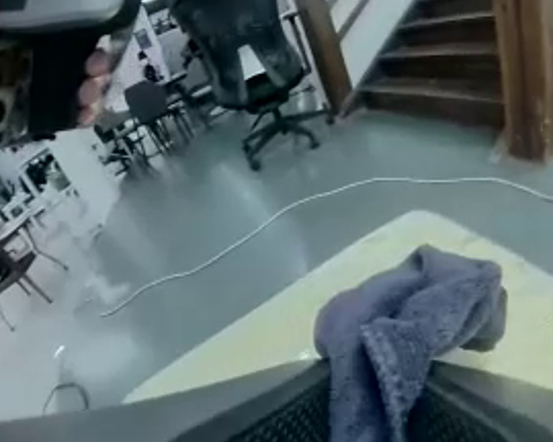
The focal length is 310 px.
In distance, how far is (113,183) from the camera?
286.4 centimetres

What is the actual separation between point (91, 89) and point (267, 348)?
0.20 m

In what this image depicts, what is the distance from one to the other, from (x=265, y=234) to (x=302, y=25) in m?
1.42

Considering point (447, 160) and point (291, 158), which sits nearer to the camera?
point (447, 160)

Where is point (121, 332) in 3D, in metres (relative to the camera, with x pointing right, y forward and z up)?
(-0.589, 1.144, -0.408)

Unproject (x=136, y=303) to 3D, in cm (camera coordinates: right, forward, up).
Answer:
(-57.3, 126.1, -32.9)

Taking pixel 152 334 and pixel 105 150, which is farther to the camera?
pixel 105 150

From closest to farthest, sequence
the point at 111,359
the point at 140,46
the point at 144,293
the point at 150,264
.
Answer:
the point at 111,359 < the point at 144,293 < the point at 150,264 < the point at 140,46

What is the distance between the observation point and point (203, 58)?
1.63 meters

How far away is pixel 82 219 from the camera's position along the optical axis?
2619mm

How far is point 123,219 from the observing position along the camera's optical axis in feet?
7.44

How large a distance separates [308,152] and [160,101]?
225.7 cm

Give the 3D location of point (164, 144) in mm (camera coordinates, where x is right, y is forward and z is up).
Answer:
(-1437, 3987, 952)

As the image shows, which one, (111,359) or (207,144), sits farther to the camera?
(207,144)

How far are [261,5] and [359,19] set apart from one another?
0.81 metres

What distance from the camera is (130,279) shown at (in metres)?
1.46

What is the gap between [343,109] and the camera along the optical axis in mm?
1974

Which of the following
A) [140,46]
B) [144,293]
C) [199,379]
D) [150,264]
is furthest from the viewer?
[140,46]

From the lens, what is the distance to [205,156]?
2.66 meters

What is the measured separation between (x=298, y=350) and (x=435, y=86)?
164.8 centimetres

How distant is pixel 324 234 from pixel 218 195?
0.92 meters

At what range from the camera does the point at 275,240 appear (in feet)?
3.81

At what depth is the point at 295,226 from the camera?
1.18 meters
